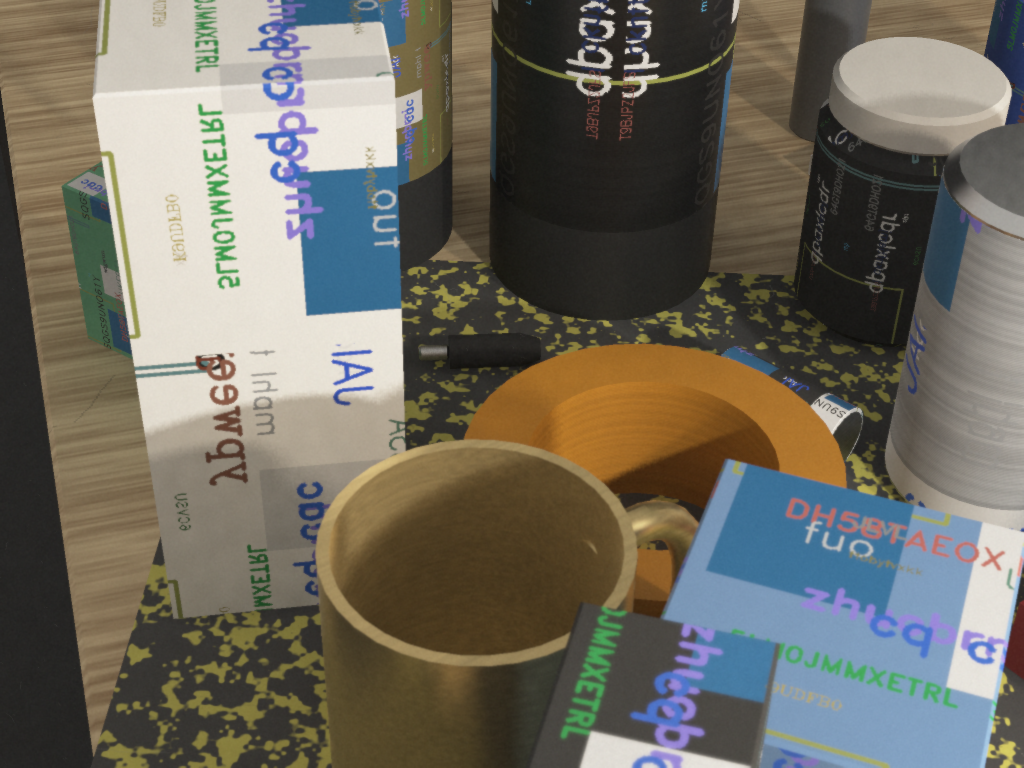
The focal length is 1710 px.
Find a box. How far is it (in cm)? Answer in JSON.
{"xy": [254, 274], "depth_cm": 44.9}
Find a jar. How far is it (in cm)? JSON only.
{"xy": [886, 177], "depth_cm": 58.8}
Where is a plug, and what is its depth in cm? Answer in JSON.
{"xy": [485, 350], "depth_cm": 61.6}
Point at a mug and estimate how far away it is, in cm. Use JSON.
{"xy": [467, 589], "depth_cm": 44.9}
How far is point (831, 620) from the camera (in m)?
0.34
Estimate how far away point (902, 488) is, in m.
0.57
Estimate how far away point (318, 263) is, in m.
0.45
